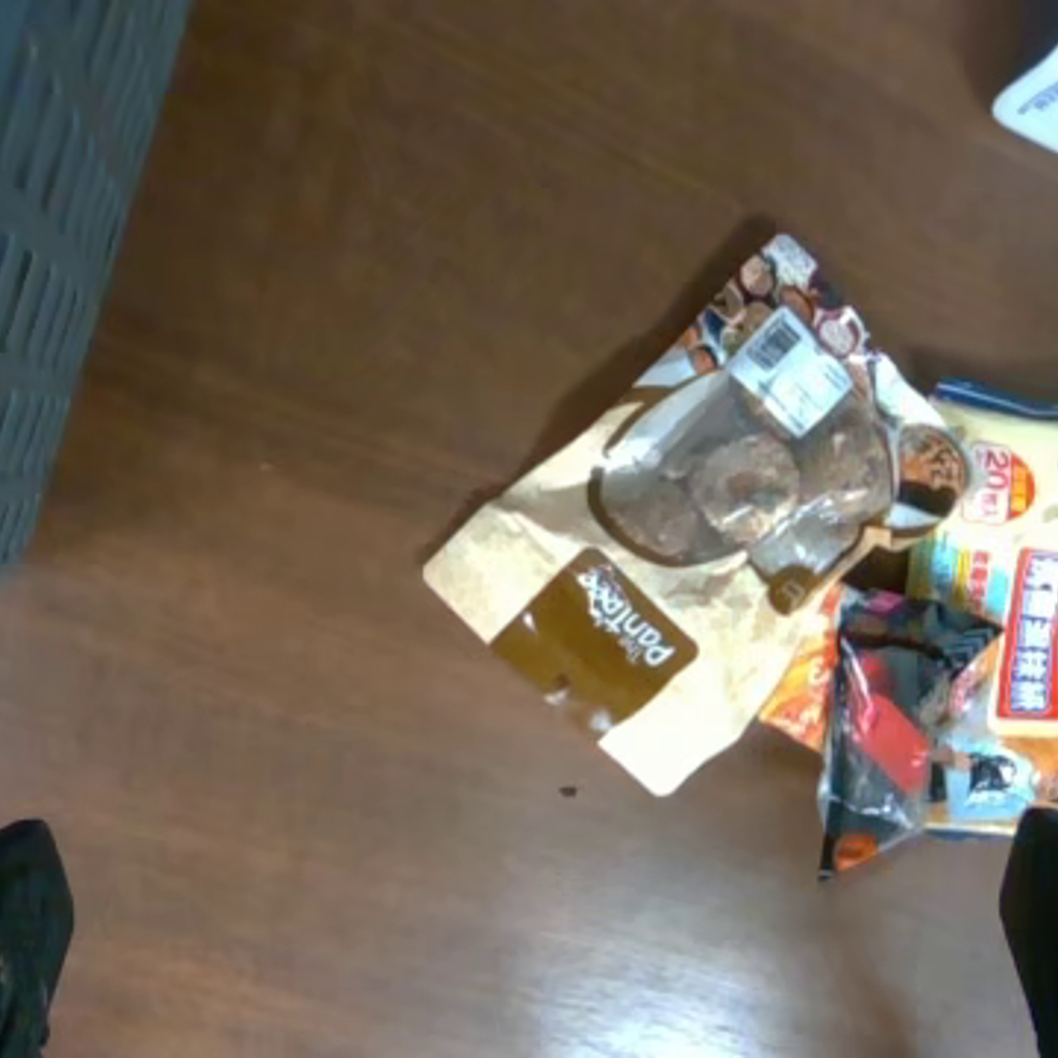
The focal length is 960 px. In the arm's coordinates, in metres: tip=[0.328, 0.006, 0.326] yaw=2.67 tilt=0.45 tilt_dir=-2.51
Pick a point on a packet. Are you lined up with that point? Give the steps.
Packet: at (1033, 559)
Where the gripper would land: (377, 562)
Error right in the picture ≈ 0.310 m
Error up in the picture ≈ 0.003 m
Picture right, in the arm's axes = (cos(yaw), sin(yaw)) = (cos(2.67), sin(2.67)) = (-0.891, 0.454)
Picture up, in the arm's axes = (-sin(yaw), cos(yaw)) = (-0.454, -0.891)
Move = error right × picture right + error up × picture up = 0.310 × (-0.891, 0.454) + 0.003 × (-0.454, -0.891) = (-0.278, 0.138) m
Goal = tip + move = (0.328, 0.006) + (-0.278, 0.138) = (0.050, 0.144) m
Length of the move = √((-0.278)² + 0.138²) = 0.310 m
Lined up (within 0.02 m)? 0.310 ≥ 0.02, so no
